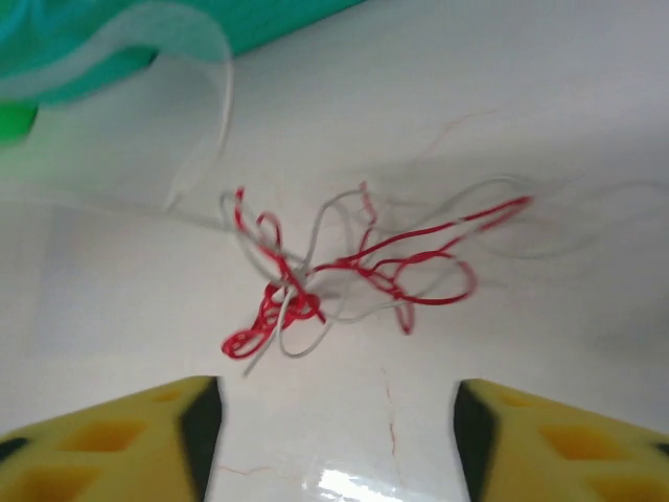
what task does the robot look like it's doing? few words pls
Probably picking up or untangling tangled strings.
If I drew a straight line from the table near (544, 126) to the surface at (432, 153), how long would it be? Tell me briefly.
About 4.8 centimetres apart.
Depth reading at the table near (544, 126)? Answer in a sentence.
I'd say 17.0 centimetres.
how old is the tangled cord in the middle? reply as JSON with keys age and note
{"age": null, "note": "can't tell the age from a photo"}
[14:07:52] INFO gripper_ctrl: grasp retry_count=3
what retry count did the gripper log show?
The log shows a retry count of 3.
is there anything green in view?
Yes, there's a green object at the top left.
